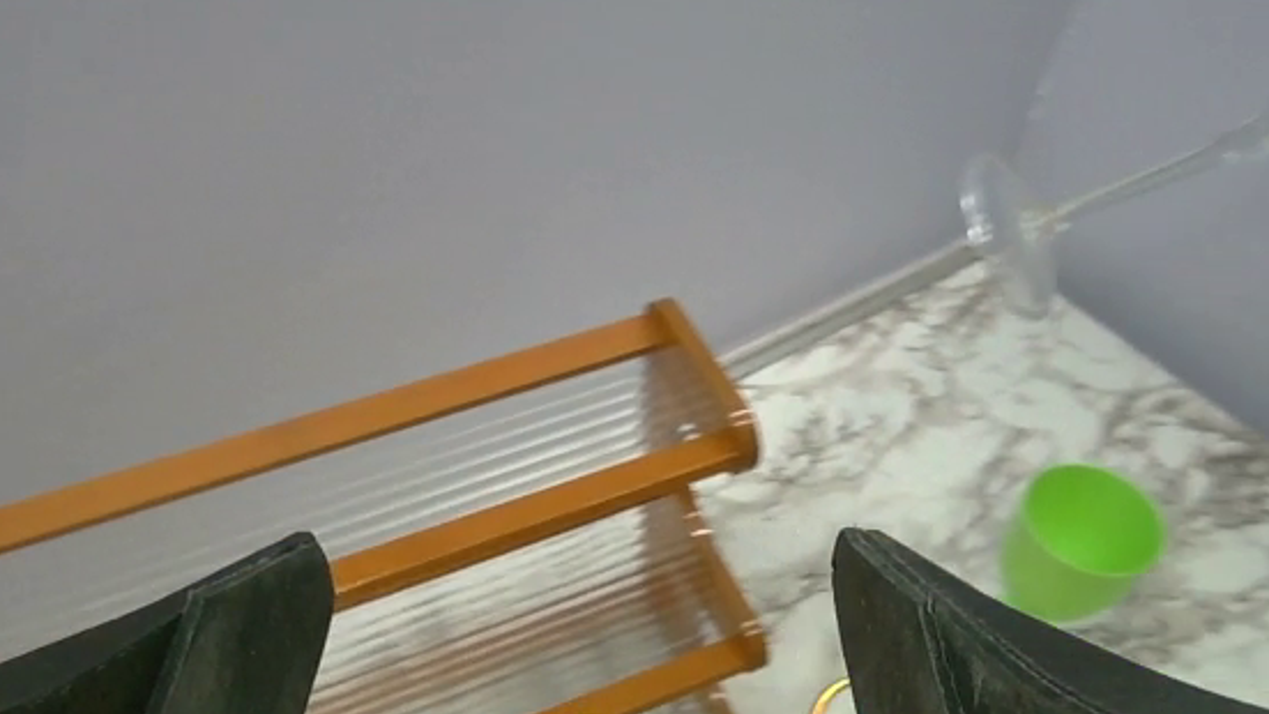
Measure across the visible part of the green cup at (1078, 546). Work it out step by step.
Physical size ≈ 8.1 cm
Edges: (1016, 520), (1141, 573)
Apparent size = √((1141 - 1016)² + (573 - 520)²) = 136 px
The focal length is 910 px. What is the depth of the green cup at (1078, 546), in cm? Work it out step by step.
Depth = focal length × physical size / apparent size = 910 × 8.1 / 136 = 54.2 cm
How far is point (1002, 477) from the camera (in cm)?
76.9
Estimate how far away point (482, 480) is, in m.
0.429
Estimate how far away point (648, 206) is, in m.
0.690
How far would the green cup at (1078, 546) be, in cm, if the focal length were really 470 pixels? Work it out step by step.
Depth = focal length × physical size / apparent size = 470 × 8.1 / 136 = 28.0 cm
